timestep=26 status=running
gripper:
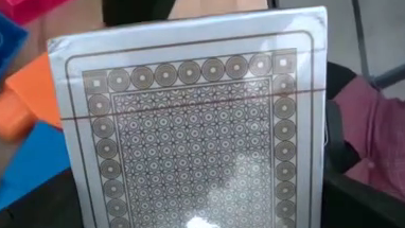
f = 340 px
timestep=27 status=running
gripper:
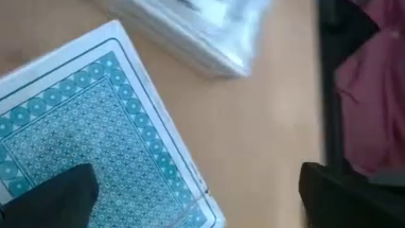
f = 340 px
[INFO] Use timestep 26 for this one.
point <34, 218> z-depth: 66 millimeters.
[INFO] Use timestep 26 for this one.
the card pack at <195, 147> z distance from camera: 82 millimeters.
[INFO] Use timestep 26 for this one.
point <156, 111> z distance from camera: 78 millimeters.
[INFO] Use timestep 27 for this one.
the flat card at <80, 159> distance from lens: 98 millimeters.
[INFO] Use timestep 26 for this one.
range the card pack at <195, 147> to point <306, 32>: 36 millimeters.
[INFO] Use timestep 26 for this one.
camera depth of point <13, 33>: 192 millimeters.
